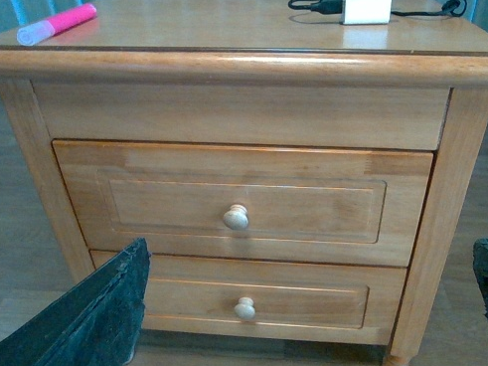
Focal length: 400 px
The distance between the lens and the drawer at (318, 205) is 405 mm.
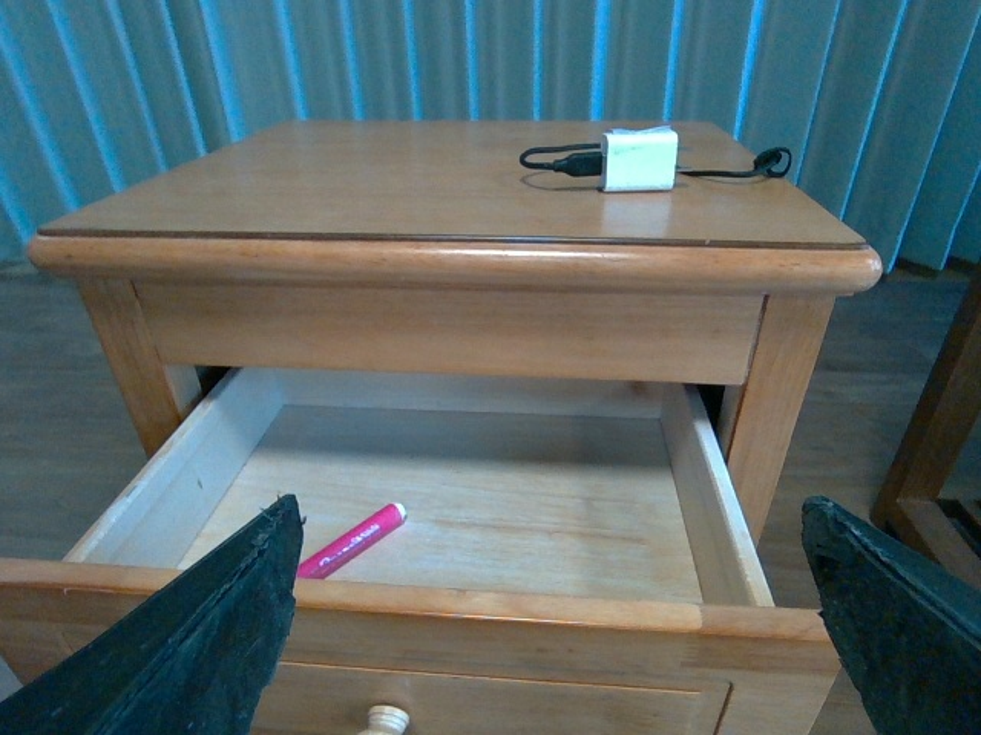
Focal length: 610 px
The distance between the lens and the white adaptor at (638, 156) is 400 mm.
